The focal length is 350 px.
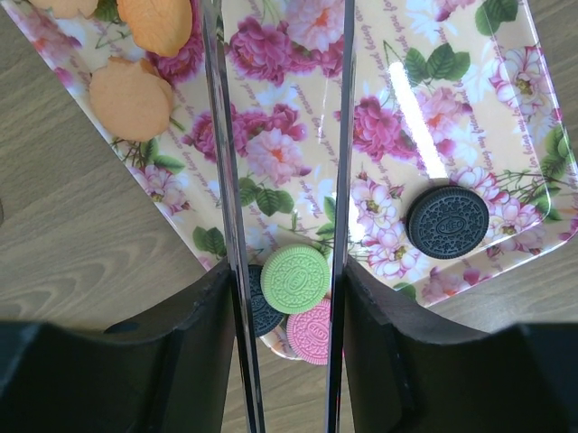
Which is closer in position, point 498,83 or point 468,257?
point 498,83

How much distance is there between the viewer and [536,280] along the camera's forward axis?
0.780 ft

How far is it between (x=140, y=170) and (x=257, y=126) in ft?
0.234

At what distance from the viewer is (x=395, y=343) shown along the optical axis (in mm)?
67

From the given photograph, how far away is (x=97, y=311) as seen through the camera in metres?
0.256

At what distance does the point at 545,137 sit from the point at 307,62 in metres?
0.137

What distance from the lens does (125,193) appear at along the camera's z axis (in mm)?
221

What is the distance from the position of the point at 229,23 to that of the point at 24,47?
4.51 inches

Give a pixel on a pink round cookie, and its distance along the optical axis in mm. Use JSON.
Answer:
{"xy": [313, 332], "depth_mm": 234}

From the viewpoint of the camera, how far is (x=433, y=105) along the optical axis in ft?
0.632

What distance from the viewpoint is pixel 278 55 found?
18.4 centimetres

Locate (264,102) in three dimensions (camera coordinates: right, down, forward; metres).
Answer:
(-0.015, -0.064, 0.193)

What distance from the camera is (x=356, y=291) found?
0.347 ft

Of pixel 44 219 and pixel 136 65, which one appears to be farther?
pixel 44 219

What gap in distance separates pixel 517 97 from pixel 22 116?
0.282 m

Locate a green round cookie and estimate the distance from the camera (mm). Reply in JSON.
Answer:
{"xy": [296, 280], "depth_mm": 218}

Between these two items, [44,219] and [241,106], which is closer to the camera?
[241,106]

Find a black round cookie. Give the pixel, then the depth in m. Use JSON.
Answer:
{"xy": [263, 311], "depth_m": 0.220}

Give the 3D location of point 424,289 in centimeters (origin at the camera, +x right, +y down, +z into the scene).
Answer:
(8.7, 4.6, 23.1)

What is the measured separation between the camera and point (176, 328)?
7.4 cm
